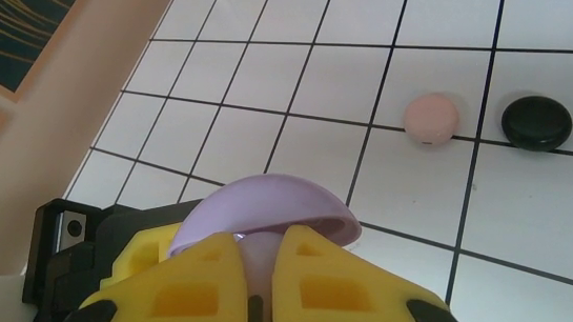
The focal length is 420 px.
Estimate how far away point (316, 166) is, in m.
0.43
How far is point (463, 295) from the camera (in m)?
0.32
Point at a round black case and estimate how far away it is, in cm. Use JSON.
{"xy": [536, 122], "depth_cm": 33.9}
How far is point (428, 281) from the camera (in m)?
0.34
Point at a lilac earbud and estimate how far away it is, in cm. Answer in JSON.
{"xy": [266, 262], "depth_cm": 8.5}
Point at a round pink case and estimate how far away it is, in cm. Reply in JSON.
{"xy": [431, 120], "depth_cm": 38.3}
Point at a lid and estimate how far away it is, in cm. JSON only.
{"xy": [266, 209], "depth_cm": 9.7}
